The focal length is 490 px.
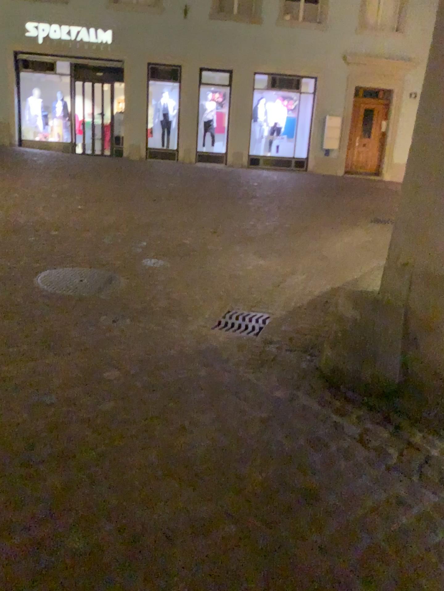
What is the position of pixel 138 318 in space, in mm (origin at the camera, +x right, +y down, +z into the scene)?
(-599, 215, 3551)

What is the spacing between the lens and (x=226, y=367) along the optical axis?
296 centimetres

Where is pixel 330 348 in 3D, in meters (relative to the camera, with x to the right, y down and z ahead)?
(0.65, 0.36, 2.91)

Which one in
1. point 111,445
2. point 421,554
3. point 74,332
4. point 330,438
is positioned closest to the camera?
point 421,554

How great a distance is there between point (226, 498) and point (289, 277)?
312 centimetres

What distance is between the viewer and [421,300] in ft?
8.82

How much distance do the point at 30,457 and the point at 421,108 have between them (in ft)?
8.20

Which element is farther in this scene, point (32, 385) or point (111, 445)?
point (32, 385)

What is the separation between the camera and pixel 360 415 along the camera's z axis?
8.48 ft

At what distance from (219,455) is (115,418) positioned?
53 cm

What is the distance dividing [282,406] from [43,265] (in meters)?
2.81

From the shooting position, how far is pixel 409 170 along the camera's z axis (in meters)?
2.68

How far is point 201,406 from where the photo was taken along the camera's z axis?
2.49m

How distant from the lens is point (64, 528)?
64.8 inches

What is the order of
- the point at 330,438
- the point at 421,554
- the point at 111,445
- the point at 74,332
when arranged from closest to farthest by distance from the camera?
the point at 421,554 → the point at 111,445 → the point at 330,438 → the point at 74,332

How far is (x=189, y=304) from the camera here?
3.96m

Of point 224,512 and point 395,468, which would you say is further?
point 395,468

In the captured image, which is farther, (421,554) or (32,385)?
(32,385)

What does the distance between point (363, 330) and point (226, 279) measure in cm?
208

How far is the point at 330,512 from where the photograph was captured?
74.8 inches

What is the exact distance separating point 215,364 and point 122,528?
1378 millimetres

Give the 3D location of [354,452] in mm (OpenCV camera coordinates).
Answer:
(622, 767, 2289)

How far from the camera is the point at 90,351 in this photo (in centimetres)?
296
